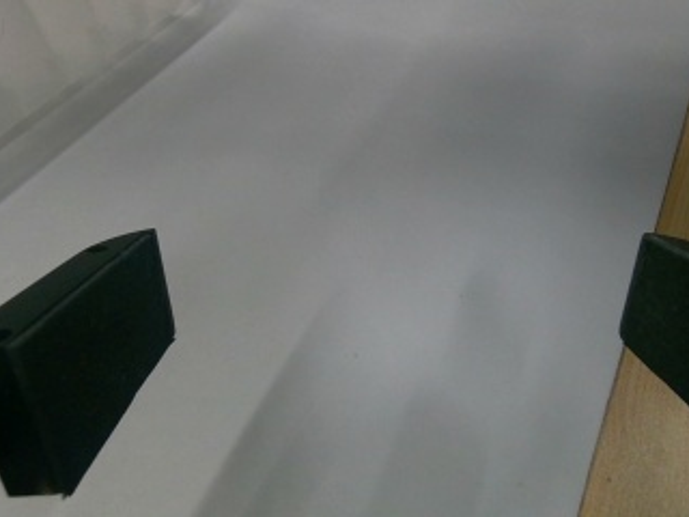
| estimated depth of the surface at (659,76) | 211 mm |
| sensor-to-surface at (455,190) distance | 175 mm |
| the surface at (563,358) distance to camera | 135 mm |
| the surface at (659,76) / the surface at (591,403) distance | 170 mm |
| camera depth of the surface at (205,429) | 128 mm |
